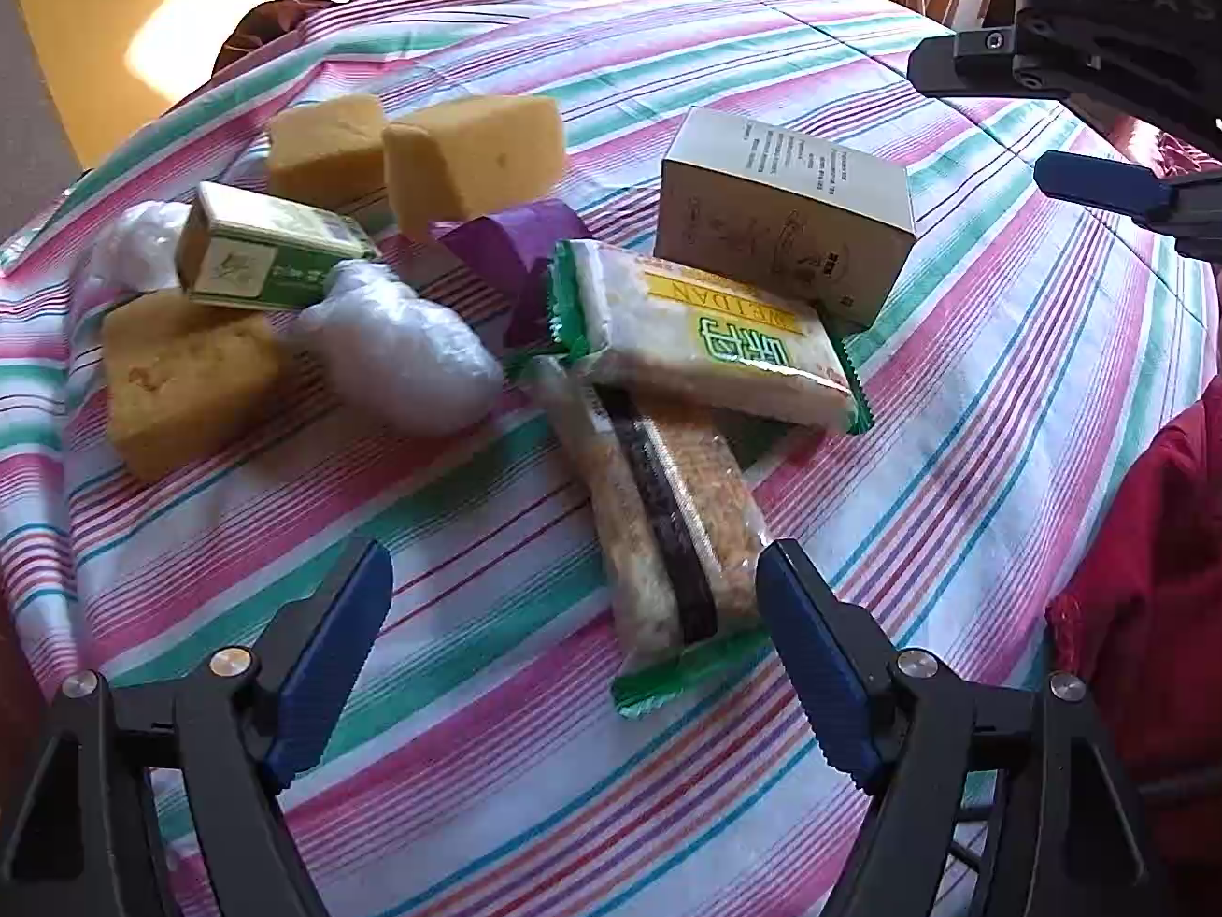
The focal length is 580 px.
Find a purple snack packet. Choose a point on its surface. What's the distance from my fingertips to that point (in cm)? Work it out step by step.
Where the fingertips would meet: at (572, 539), depth ~ 13.1 cm
Purple snack packet: at (507, 247), depth ~ 18.7 cm
Ahead = object depth - fingertip depth = 18.7 - 13.1 = 5.6 cm
Right of the fingertips ~ -2.2 cm
Down from the fingertips ~ -8.2 cm
Distance = sqrt(ahead**2 + right**2 + down**2) = sqrt(5.6**2 + (-2.2)**2 + (-8.2)**2) = 10.2 cm
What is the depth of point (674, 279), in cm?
17.5
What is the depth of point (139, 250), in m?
0.186
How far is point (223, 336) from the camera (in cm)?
17.1
